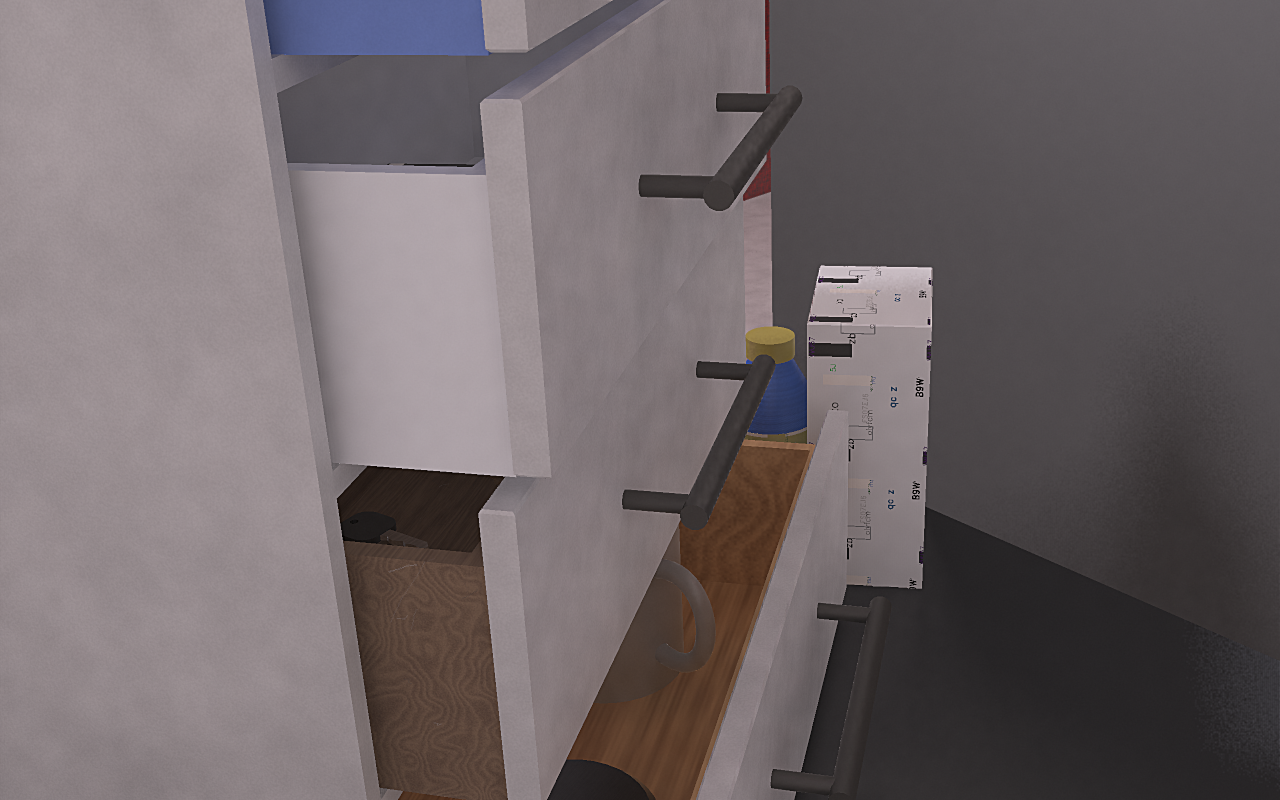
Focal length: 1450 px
Question: Which has the larger distance to the camera, the box @ <883, 406> or point <432, 211>?
Answer: The box @ <883, 406>.

Question: Which sits further from the lens, point <771, 702> or point <75, 183>?
Answer: Point <771, 702>.

Question: What depth does the camera see the key @ <376, 530> at?
Answer: Approximately 66.4 centimetres.

Question: What's the z-distance of point <382, 150> from the camera?
Answer: Approximately 67.5 centimetres.

Question: Point <1031, 712> vs point <314, 720>: is the first one farther from the camera?
Answer: Yes.

Question: What's the depth to point <798, 337>?
Answer: Approximately 139.4 centimetres.

Question: Estimate, in the real 3D scene, the distance from the box @ <883, 406> to the key @ <376, 530>.
Answer: Approximately 30.7 centimetres.

